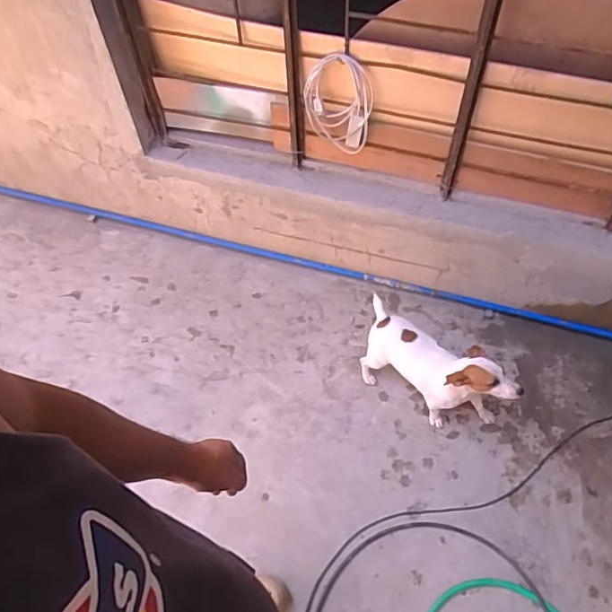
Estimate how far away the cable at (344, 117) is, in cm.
157.3
